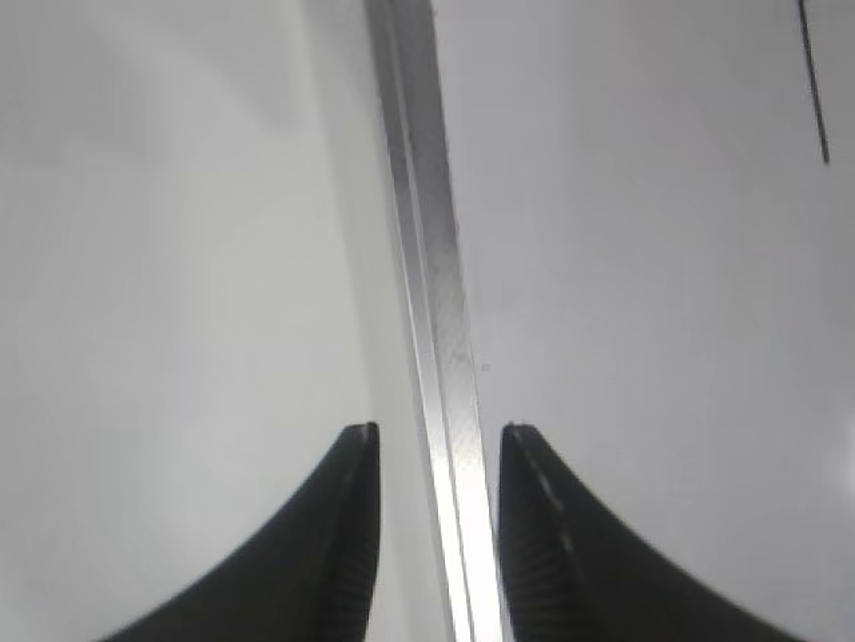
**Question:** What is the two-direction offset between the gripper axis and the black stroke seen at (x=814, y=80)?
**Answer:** Shift 11.8 centimetres to the right and 6.5 centimetres up.

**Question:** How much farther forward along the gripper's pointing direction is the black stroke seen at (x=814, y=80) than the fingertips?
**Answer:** 12.1 centimetres in the pointing direction.

